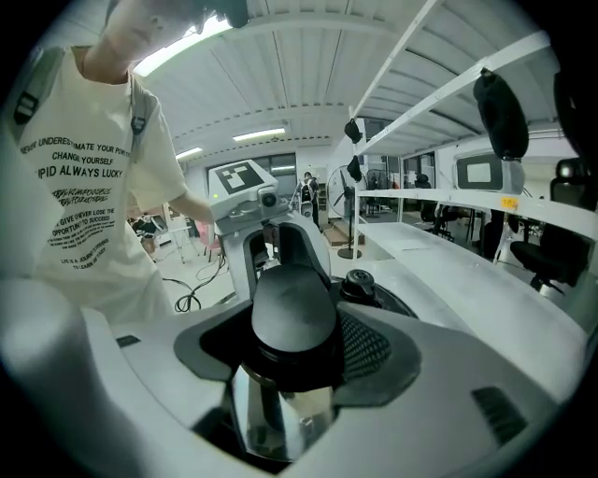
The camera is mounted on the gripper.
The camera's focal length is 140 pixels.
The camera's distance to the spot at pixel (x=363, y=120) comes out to 148.2 inches.
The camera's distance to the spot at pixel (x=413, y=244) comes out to 34.3 inches.
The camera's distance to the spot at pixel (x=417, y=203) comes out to 159.9 inches.
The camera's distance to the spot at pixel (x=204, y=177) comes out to 173.9 inches.
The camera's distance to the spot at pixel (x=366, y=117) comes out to 45.5 inches.
